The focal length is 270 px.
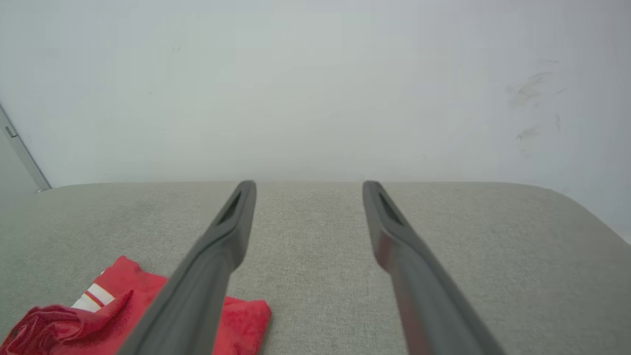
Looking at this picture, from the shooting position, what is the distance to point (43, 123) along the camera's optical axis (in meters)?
0.747

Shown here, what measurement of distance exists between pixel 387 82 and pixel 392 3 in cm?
14.4

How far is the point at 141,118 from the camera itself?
2.250 ft

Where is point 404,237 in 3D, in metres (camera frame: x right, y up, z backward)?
(0.025, -0.017, -0.078)

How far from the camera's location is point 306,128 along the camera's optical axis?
635 millimetres

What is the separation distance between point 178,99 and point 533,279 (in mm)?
735

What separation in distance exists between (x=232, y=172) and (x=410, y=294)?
2.305 ft

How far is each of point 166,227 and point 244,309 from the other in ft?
0.737

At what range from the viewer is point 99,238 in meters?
0.383

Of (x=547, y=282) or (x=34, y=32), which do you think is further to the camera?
(x=34, y=32)

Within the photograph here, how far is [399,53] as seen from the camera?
534 mm

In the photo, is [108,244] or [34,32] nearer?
[108,244]

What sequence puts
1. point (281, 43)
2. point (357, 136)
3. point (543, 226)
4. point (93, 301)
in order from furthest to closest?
point (357, 136) → point (281, 43) → point (543, 226) → point (93, 301)

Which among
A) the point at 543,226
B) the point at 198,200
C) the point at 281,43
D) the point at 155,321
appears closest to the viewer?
the point at 155,321

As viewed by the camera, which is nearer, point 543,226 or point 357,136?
point 543,226

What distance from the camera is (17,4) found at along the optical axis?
1.904ft

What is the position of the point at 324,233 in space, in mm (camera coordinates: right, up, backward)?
(12, -73, -358)

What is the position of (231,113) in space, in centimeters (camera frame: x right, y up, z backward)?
(-20.5, 15.7, -64.1)

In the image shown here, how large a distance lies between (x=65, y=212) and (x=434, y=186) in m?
0.671

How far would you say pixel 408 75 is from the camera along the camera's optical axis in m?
0.552

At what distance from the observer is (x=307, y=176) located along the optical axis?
0.697 meters

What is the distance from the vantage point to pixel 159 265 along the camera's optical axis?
327 millimetres

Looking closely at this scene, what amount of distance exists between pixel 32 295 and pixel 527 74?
860 mm
